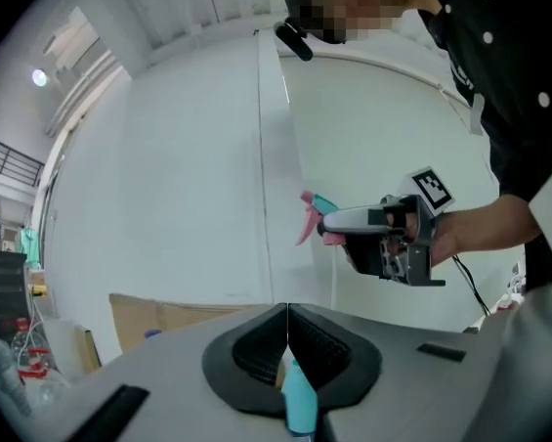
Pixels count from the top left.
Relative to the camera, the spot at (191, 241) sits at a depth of 37.7 centimeters.
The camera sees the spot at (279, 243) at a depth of 33.6 centimeters.
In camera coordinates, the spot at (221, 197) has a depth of 39.1 centimeters.
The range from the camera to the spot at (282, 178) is 36.9 centimeters.
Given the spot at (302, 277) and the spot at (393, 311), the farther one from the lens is the spot at (393, 311).
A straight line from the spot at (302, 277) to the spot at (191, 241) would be 30.8 centimeters long.
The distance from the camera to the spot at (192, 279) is 35.4 centimeters.
